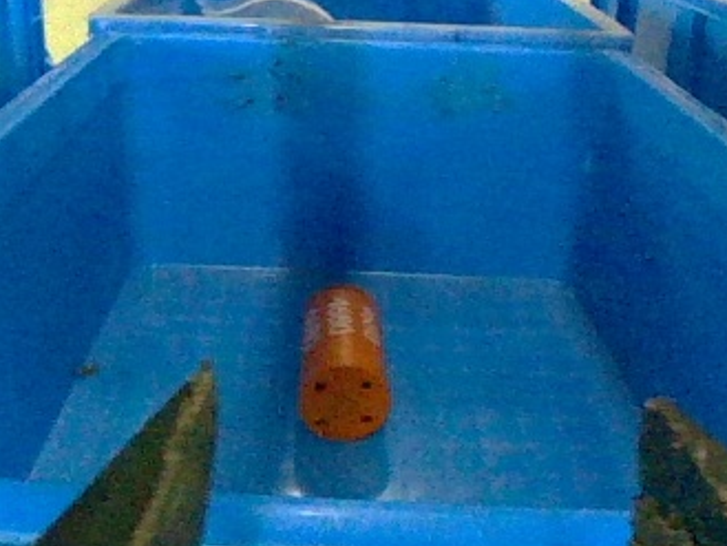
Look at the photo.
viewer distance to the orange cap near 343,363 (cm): 42.3
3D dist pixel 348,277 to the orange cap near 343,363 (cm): 16.8
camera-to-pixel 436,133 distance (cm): 55.5
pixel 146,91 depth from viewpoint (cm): 53.4
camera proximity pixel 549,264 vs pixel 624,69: pixel 624,69
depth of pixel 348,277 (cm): 58.6
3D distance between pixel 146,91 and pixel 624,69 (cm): 28.3
